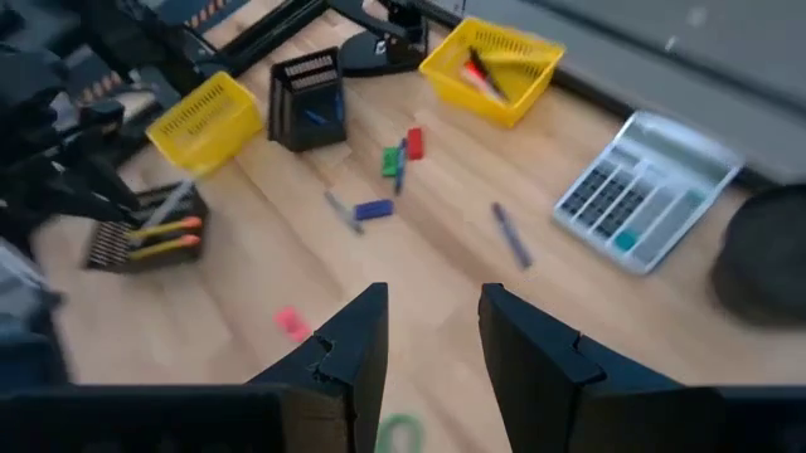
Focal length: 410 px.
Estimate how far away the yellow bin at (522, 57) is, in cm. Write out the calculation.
Actual size ≈ 12.1 cm
Edge pixels: (471, 108), (504, 28)
Size in pixels = √((504 − 471)² + (108 − 28)²) = 87 px
Depth = focal length × actual size ÷ size in pixels = 410 × 12.1 ÷ 87 = 57.0 cm
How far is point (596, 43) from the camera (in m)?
1.646
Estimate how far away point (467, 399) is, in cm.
40.0
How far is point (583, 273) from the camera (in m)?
0.430
